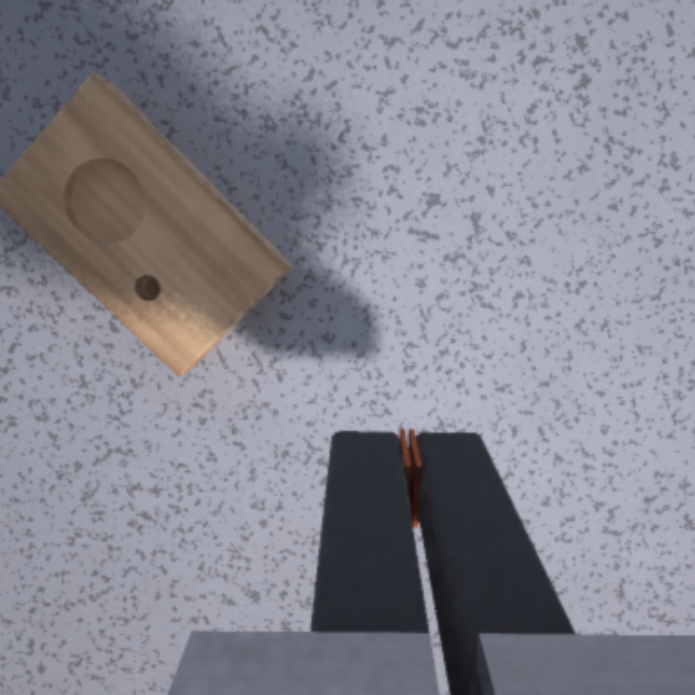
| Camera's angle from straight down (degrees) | 10 |
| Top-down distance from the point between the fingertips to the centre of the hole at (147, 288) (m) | 0.069 |
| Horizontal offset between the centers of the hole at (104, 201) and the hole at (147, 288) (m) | 0.022 |
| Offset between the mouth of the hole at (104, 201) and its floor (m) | 0.003 |
